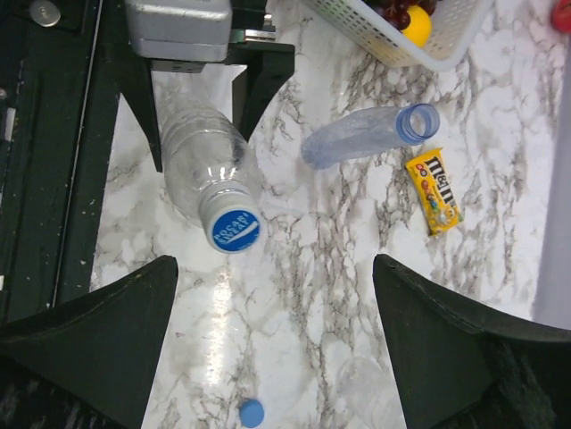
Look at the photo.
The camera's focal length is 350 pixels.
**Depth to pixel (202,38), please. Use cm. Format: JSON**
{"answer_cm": 14.7}

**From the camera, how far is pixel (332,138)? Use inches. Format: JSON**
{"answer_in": 15.6}

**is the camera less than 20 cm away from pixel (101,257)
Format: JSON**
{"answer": false}

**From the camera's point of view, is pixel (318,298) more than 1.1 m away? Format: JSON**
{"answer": false}

